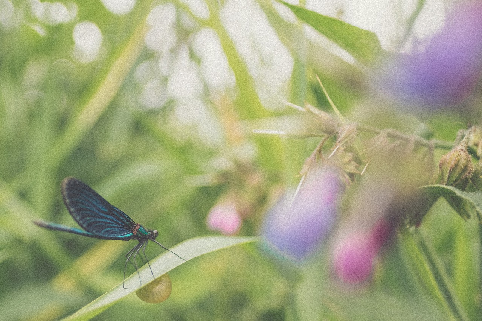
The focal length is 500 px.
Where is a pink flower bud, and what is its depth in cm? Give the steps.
Location: (360, 252)
Opposite edges: (339, 277), (387, 221)
Apparent size = √((387 − 339)² + (277 − 221)²) = 74 px
True size ≈ 1.9 cm
Depth = focal length × true size / apparent size = 500 × 1.9 / 74 = 12.8 cm
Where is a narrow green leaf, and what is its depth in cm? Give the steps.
Location: (99, 96)
Opposite edges: (52, 167), (146, 12)
Apparent size = √((146 − 52)² + (167 − 12)²) = 181 px
True size ≈ 8.9 cm
Depth = focal length × true size / apparent size = 500 × 8.9 / 181 = 24.6 cm
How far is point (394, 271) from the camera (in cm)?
14.2
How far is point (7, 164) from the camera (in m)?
0.271
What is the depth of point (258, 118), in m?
0.192
